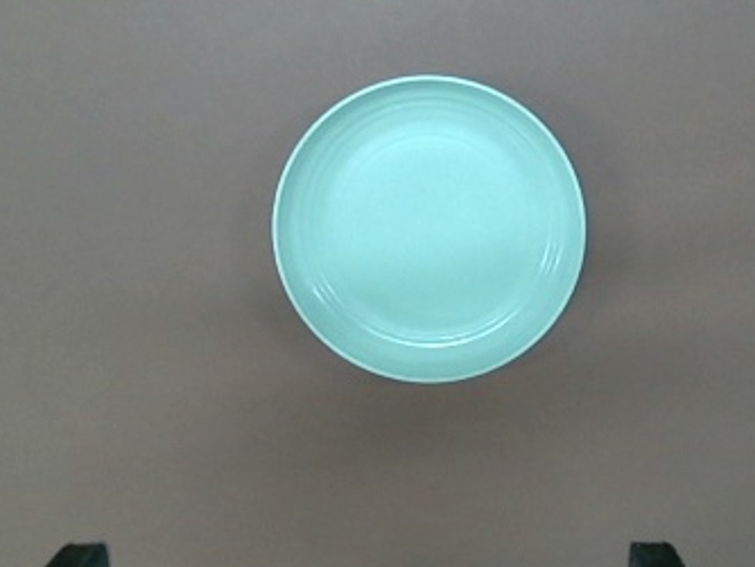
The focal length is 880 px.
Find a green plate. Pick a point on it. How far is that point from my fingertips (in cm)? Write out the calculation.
Where the fingertips would meet: pixel (372, 562), depth ≈ 16.4 cm
Green plate: pixel (428, 199), depth ≈ 56.8 cm
Ahead = object depth - fingertip depth = 56.8 - 16.4 = 40.4 cm
Right of the fingertips ≈ 1.1 cm
Down from the fingertips ≈ -8.3 cm
Straight-line distance = √(ahead² + right² + down²) = √(40.4² + 1.1² + (-8.3)²) = 41.3 cm
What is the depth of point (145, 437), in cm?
60.5
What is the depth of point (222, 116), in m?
0.566
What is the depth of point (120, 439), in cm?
60.6
